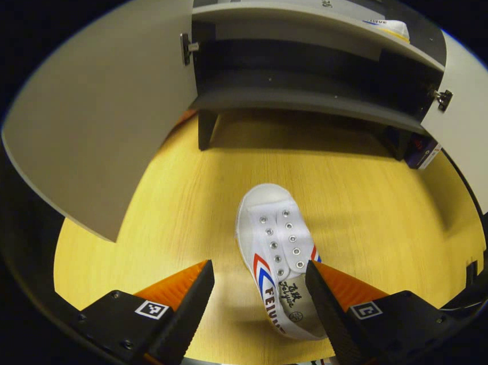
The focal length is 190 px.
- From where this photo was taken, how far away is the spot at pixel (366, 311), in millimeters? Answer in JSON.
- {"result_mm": 51}
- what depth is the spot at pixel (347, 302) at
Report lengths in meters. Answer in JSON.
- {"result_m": 0.068}
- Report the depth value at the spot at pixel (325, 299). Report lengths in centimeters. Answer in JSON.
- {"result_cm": 7.9}
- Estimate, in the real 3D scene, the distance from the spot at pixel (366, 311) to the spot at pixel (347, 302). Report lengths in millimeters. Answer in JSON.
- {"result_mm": 18}
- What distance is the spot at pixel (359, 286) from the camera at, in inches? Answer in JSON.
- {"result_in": 3.2}
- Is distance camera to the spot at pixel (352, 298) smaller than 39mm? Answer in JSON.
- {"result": false}
